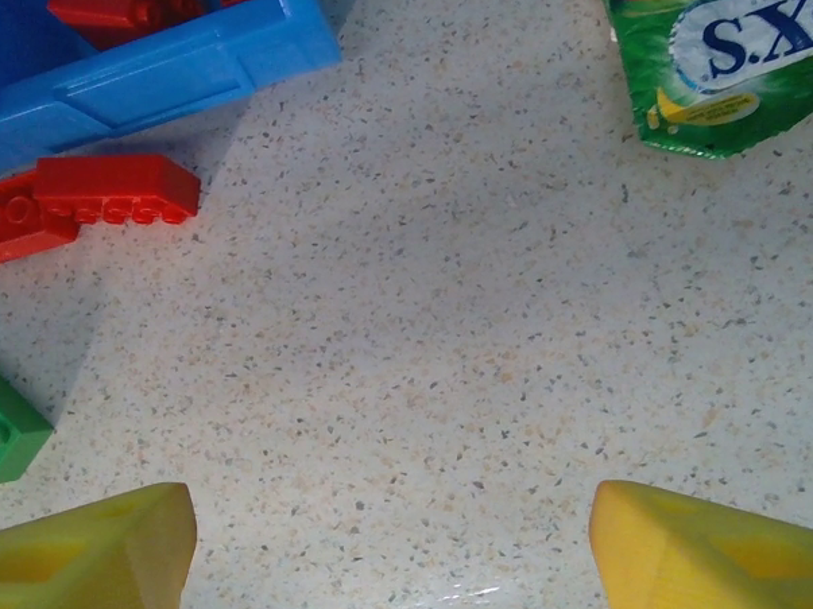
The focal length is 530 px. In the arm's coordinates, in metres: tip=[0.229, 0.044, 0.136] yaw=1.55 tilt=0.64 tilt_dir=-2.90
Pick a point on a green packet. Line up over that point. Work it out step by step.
Green packet: pixel (712, 58)
Going straight down, the gripper lands at: (450, 445)
Offset right in the picture ≈ 0.102 m
Offset up in the picture ≈ 0.139 m
Picture right, in the arm's axes = (cos(yaw), sin(yaw)) = (cos(1.55), sin(1.55)) = (0.021, 1.000)
Picture up, in the arm's axes = (-sin(yaw), cos(yaw)) = (-1.000, 0.021)
Move = offset right * picture right + offset up * picture up = 0.102 * (0.021, 1.000) + 0.139 * (-1.000, 0.021) = (-0.137, 0.105) m
Goal = tip + move = (0.229, 0.044) + (-0.137, 0.105) = (0.092, 0.149) m
Distance to move = sqrt((-0.137)^2 + 0.105^2) = 0.173 m
Lined up already (within 0.02 m)? 0.173 >= 0.02, so no
